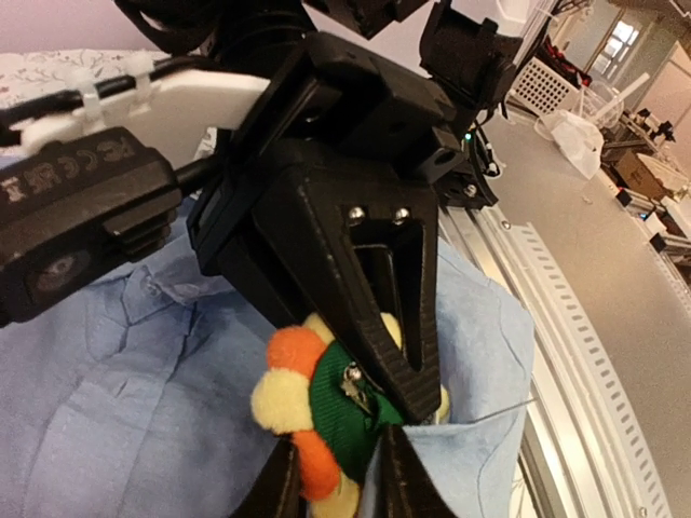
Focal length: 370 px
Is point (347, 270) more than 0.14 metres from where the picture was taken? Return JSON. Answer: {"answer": false}
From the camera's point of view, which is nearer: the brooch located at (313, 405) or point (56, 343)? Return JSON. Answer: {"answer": "brooch located at (313, 405)"}
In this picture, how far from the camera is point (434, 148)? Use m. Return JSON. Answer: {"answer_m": 0.111}
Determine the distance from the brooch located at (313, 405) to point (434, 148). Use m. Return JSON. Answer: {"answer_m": 0.083}
